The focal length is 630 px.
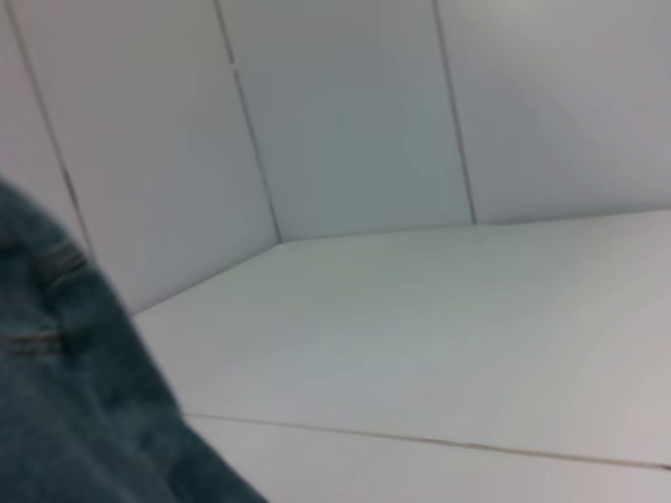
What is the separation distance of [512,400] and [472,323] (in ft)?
0.551

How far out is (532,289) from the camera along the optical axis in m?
0.667

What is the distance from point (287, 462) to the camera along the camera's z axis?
42.9 cm

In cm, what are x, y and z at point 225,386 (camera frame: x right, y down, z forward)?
(-10.7, 12.3, 58.8)

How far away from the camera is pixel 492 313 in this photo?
623mm

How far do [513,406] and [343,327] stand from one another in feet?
0.873

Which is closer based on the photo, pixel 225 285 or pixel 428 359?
pixel 428 359

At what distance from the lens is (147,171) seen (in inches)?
35.70

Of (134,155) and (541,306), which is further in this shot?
(134,155)

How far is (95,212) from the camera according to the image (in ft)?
2.731

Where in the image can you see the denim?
(63, 398)

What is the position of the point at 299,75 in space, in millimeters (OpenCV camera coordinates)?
(-70, -290, 1039)

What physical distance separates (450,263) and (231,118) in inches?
18.55

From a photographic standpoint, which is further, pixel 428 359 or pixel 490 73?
pixel 490 73

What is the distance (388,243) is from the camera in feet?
3.334

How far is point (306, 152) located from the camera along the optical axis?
108.1 cm

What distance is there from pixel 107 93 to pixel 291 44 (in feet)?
1.029

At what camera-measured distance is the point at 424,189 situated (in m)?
0.997
